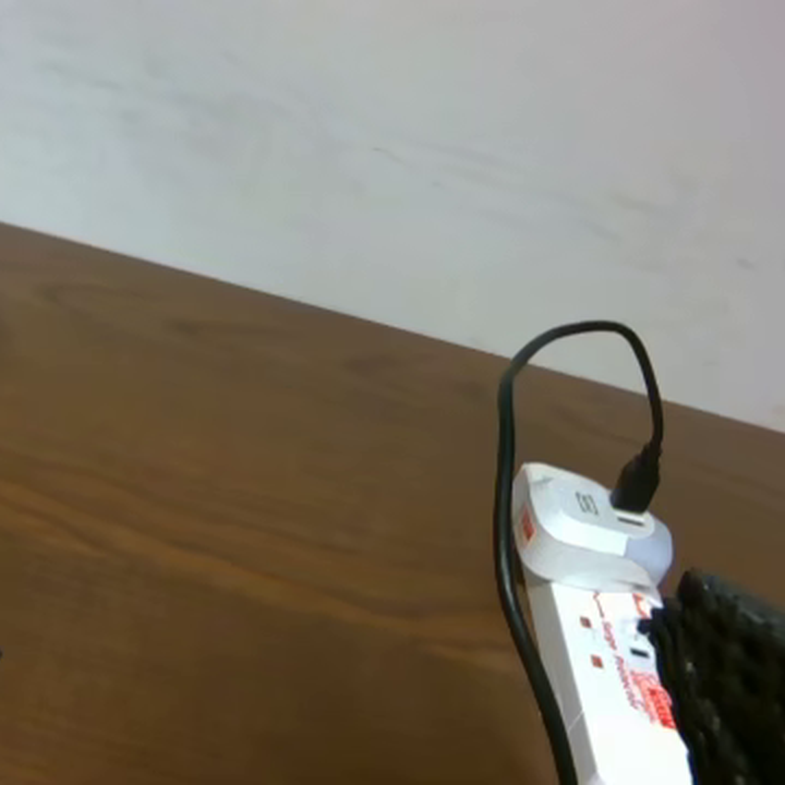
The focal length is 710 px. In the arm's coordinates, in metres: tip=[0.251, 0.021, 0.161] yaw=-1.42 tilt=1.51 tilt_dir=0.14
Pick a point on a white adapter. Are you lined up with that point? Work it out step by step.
White adapter: at (594, 548)
Spot straight below the gripper: below the image
Error right in the image ≈ 0.163 m
Error up in the image ≈ 0.189 m
Image right, in the arm's axes = (cos(yaw), sin(yaw)) = (cos(-1.42), sin(-1.42)) = (0.150, -0.989)
Image up, in the arm's axes = (-sin(yaw), cos(yaw)) = (0.989, 0.150)
Move = error right × image right + error up × image up = 0.163 × (0.150, -0.989) + 0.189 × (0.989, 0.150) = (0.211, -0.133) m
Target = tip + move = (0.251, 0.021) + (0.211, -0.133) = (0.462, -0.112) m
Length of the move = √(0.211² + (-0.133)²) = 0.249 m
Lined up (within 0.02 m)? 0.249 ≥ 0.02, so no
